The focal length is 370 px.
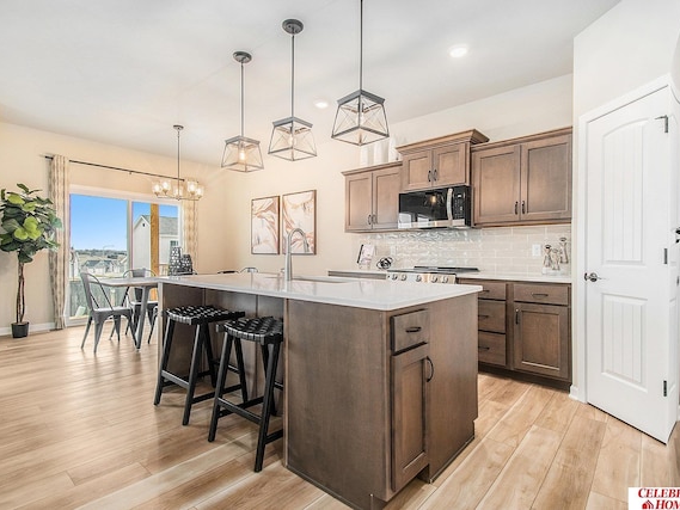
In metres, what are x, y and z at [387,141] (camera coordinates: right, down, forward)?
(0.60, -1.44, 4.73)

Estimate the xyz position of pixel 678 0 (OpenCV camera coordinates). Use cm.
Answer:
(191, -144, 215)

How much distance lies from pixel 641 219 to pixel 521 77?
1926mm

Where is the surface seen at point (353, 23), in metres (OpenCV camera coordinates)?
(0.10, -1.72, 2.76)

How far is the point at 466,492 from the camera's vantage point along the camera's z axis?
5.63 feet

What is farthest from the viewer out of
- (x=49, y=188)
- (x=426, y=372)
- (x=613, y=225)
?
(x=49, y=188)

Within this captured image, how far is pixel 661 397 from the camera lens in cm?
221

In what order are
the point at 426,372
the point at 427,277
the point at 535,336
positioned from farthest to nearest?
the point at 427,277 → the point at 535,336 → the point at 426,372

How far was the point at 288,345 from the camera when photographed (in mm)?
1906

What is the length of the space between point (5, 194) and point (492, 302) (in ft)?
19.3

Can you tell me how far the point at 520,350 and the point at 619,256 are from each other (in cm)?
111

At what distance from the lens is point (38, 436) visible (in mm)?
2196

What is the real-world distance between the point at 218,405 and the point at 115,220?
16.5 feet

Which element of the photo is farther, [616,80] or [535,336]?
[535,336]

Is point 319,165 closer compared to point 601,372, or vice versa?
point 601,372

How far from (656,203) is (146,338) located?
5251 mm

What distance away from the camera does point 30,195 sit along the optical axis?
5.00 m

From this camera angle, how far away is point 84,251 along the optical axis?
5654 mm

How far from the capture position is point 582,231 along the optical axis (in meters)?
2.79

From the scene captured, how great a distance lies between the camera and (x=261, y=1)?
2.51 m

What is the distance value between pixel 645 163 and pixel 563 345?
4.78ft

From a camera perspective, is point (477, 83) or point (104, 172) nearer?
point (477, 83)

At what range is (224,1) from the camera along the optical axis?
2503mm
